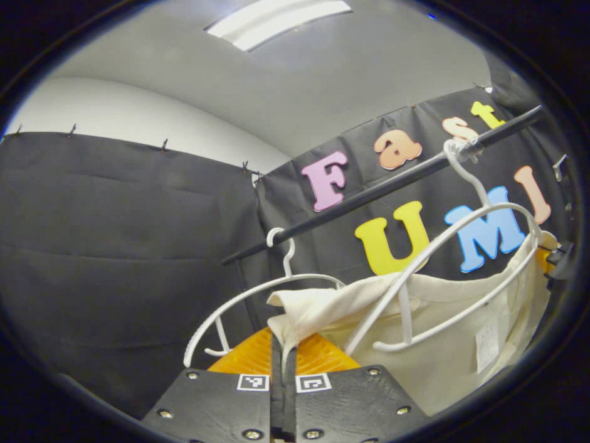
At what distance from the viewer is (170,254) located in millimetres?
729

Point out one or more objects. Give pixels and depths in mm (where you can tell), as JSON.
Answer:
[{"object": "small white tag", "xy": [486, 346]}, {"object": "black round rail", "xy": [381, 189], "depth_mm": 241}, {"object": "cream cotton shirt", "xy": [444, 333]}, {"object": "white plastic hanger", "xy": [444, 245]}]

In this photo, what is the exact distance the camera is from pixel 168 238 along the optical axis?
75.7 cm

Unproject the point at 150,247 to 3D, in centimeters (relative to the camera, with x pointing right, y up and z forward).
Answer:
(-59.7, -12.2, 66.8)

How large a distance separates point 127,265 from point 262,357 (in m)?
0.785

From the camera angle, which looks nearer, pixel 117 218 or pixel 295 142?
pixel 117 218

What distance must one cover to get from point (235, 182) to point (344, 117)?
1.921 metres

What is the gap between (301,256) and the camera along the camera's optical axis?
1018 millimetres

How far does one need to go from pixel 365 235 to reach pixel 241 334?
0.773m

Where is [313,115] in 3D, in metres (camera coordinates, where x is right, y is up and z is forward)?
(0.261, 1.564, 2.265)

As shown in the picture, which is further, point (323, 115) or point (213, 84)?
point (323, 115)

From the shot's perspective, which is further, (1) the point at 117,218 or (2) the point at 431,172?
(1) the point at 117,218

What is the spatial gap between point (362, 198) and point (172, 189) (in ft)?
3.248

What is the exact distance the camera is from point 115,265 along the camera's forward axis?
0.509 m

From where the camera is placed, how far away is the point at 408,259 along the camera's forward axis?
735 mm

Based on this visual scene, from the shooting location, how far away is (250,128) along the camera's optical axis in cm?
240.8

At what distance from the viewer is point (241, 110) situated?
2.090m

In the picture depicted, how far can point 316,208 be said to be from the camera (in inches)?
44.93
